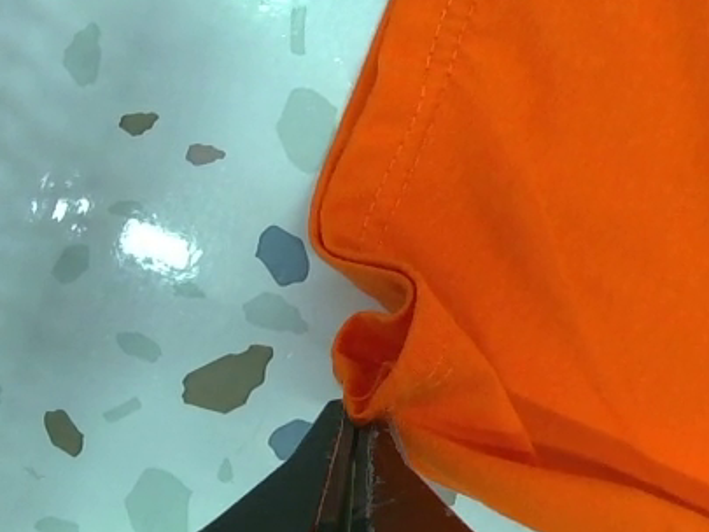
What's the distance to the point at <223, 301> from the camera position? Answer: about 176 millimeters
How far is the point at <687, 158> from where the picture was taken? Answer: about 172 millimeters
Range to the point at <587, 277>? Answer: about 177 millimeters
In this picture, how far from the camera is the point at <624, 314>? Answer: about 179 millimeters
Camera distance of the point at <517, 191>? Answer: about 171 millimeters
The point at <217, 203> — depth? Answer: about 170 millimeters
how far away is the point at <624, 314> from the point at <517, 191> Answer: about 45 millimeters
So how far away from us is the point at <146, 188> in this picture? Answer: about 169 millimeters
